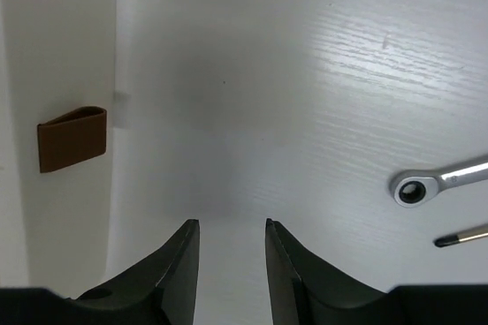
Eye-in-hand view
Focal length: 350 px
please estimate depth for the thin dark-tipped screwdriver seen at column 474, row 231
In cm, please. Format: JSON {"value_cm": 18.7}
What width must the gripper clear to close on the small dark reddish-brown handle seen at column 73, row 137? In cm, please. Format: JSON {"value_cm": 2.0}
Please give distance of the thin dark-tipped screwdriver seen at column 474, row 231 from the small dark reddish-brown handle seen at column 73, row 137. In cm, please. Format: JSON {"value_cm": 20.5}
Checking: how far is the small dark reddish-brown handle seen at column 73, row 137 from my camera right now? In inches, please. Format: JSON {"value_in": 5.4}
